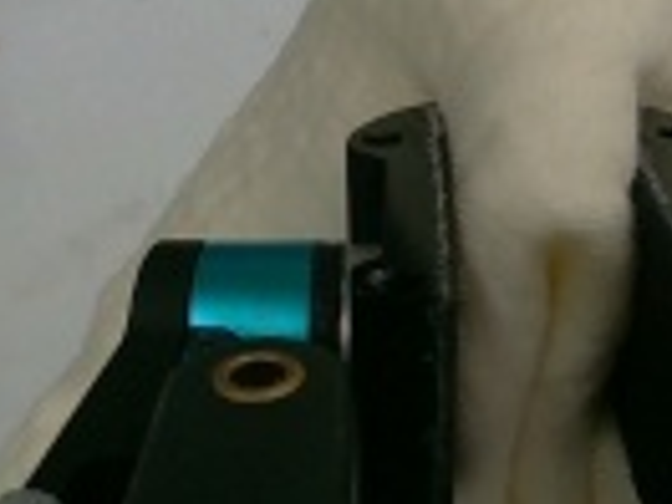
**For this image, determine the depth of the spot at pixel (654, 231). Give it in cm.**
About 8.3 cm.

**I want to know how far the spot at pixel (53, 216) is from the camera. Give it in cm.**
The camera is 31.5 cm from the spot at pixel (53, 216).

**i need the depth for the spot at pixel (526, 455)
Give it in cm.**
Depth: 9.3 cm.

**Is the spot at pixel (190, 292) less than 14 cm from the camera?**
yes

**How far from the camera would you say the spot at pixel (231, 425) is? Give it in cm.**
Depth: 6.5 cm.

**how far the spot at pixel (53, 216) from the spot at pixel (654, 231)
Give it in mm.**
They're about 254 mm apart.

